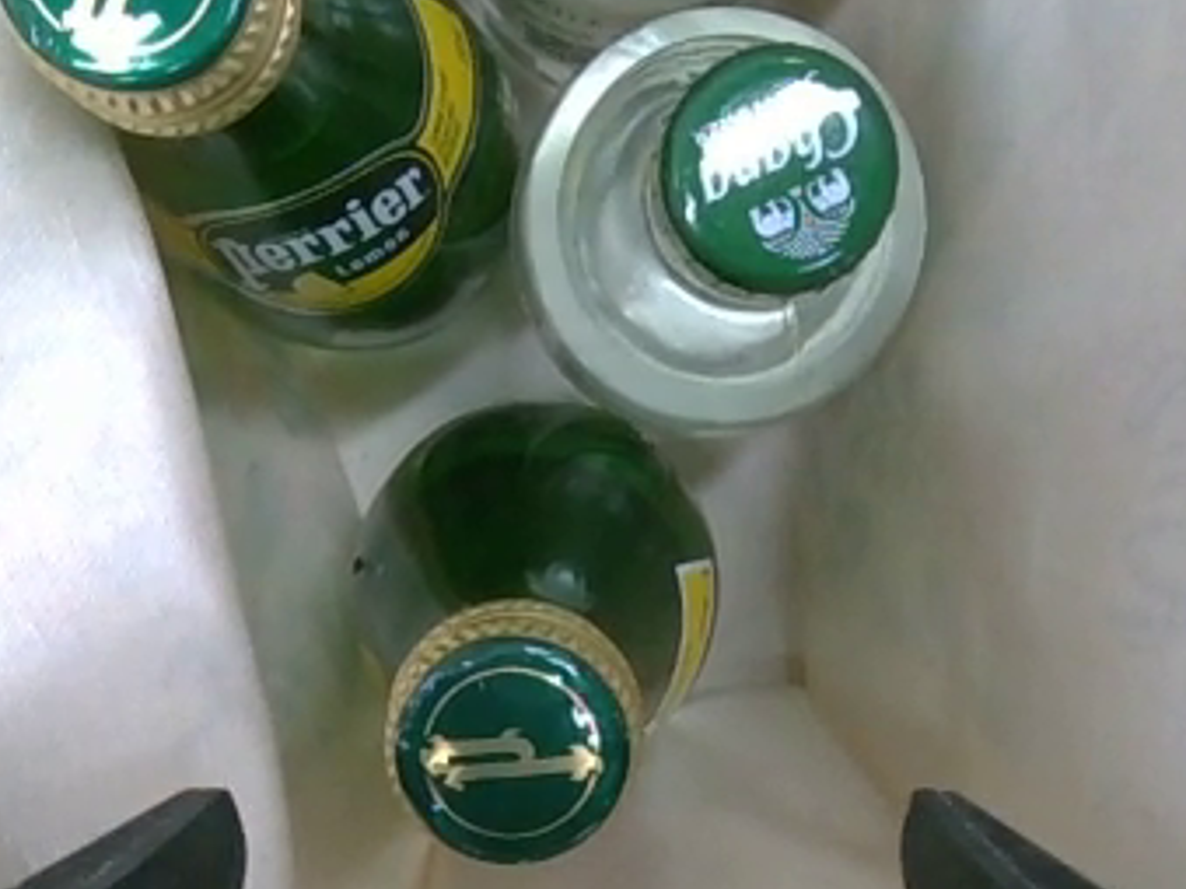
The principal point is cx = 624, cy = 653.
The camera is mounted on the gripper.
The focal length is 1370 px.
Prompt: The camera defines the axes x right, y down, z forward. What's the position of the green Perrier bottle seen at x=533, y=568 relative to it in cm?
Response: (-1.3, -1.2, 18.9)

